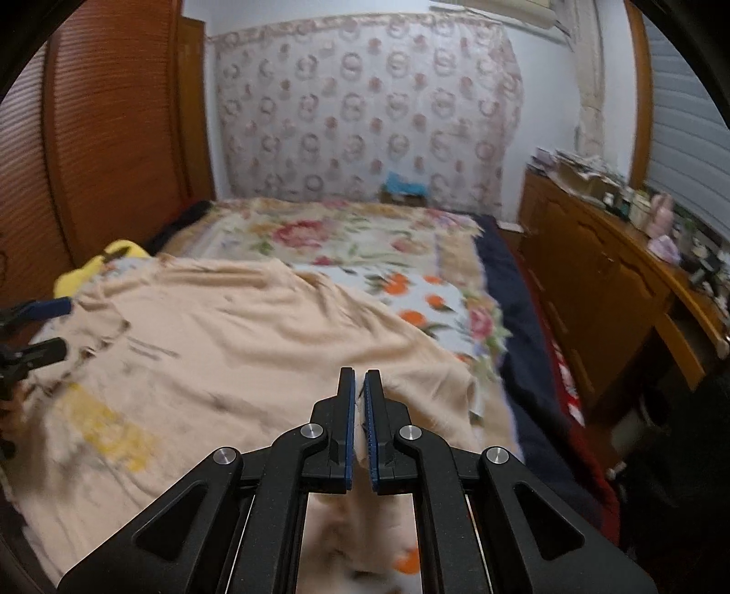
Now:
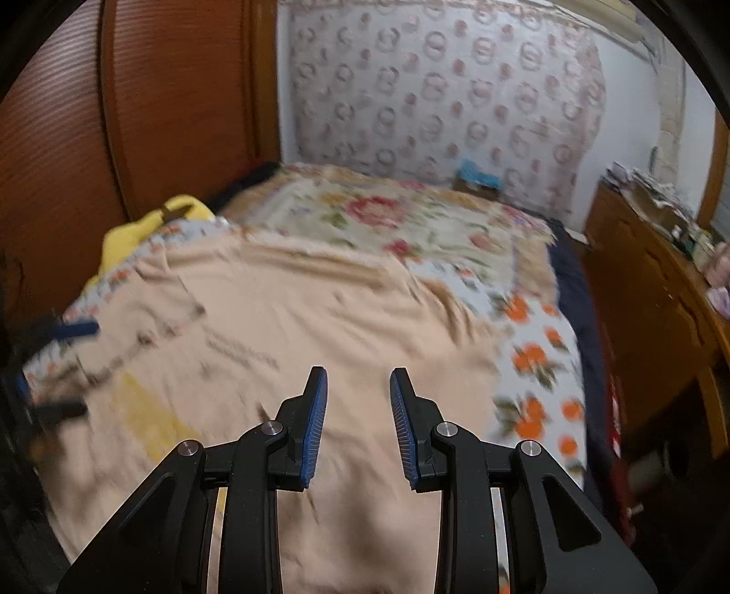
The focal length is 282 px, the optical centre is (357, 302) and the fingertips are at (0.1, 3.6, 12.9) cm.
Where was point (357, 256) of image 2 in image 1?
[250, 264]
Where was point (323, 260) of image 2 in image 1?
[221, 272]
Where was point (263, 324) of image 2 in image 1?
[171, 328]
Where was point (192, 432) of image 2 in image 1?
[117, 417]
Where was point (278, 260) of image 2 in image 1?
[186, 277]
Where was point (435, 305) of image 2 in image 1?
[307, 292]
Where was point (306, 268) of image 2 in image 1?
[207, 280]
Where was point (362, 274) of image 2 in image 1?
[248, 277]
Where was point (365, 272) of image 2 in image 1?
[251, 275]
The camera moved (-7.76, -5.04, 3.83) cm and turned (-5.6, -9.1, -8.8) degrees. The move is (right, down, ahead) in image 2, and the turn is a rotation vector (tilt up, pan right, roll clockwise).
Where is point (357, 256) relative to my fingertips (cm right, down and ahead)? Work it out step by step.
Same point in image 1: (250, 264)
Lens distortion: too large to triangulate
Depth by eye ≈ 33.2 cm
Right of the camera = (x − centre x) × depth ÷ focal length = (357 − 357) × 33.2 ÷ 282 = 0.0 cm
Down from the camera = (y − centre y) × depth ÷ focal length = (256 − 302) × 33.2 ÷ 282 = -5.4 cm
Offset = (right, down, depth) − fingertips = (0.0, -5.4, 33.2) − (0.1, 3.6, 12.9) = (-0.1, -9.0, 20.3) cm
Would closing now pinch that exact spot? no
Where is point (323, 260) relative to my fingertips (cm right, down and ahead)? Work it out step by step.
Same point in image 1: (221, 272)
Lens distortion: too large to triangulate
Depth by eye ≈ 32.8 cm
Right of the camera ≈ -4.1 cm
Down from the camera ≈ -5.0 cm
Offset = (right, down, depth) − fingertips = (-4.1, -5.0, 32.8) − (0.1, 3.6, 12.9) = (-4.2, -8.6, 19.9) cm
Would closing now pinch that exact spot? no
